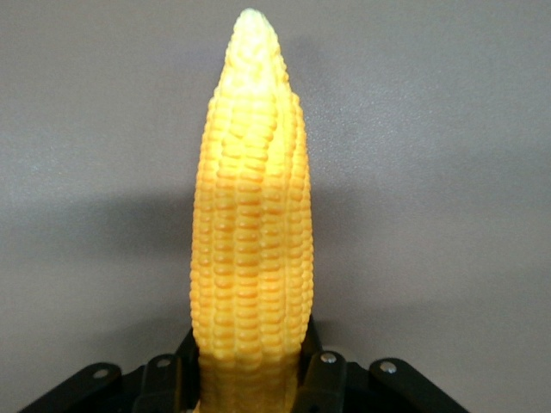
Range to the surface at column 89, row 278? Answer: About 16 centimeters.
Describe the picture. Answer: A yellow ear of corn stands upright between the black fingers of a gripper, in front of a plain grey surface.
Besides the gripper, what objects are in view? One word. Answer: Corn
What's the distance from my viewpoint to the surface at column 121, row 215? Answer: About 15 centimeters.
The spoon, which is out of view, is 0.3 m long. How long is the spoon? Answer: The spoon is 0.3 m long.
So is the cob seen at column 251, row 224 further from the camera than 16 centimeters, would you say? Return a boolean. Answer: False
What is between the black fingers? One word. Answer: Corn
